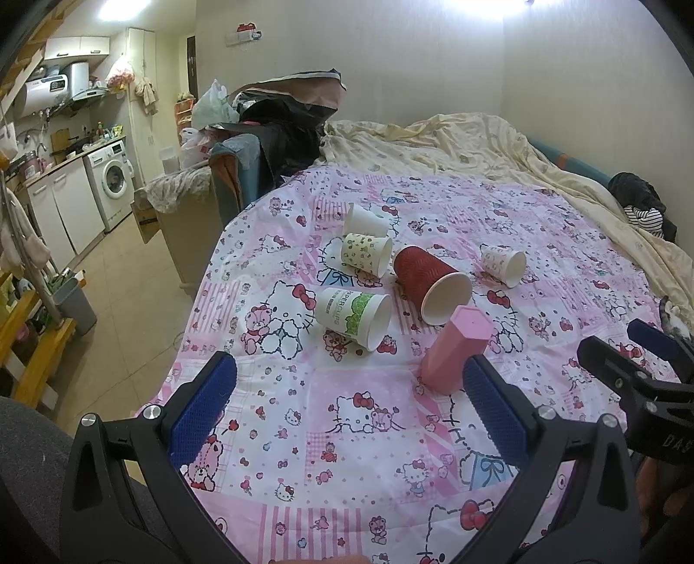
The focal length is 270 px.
Is it more than 20cm from the camera to the plain white cup at [365, 218]? yes
Is it more than 40cm from the camera to the pink faceted cup at [455, 350]? no
Is it more than 10cm from the camera to the green-print paper cup at [354, 317]? yes
Is it more than 20cm from the camera to the small patterned cup at [503, 264]? yes
Is it more than 60cm from the camera to the red cup at [430, 281]? no
Is it more than 40cm from the camera to the cloth at [348, 434]? no
Between the leaf-print cup at [367, 254] and the spot at pixel [523, 84], how much farther out is the latter in cm? The gap is 70.1cm.
From where this photo was taken, how far away is the spot at pixel [457, 398] in cm? It's 27.3cm away.
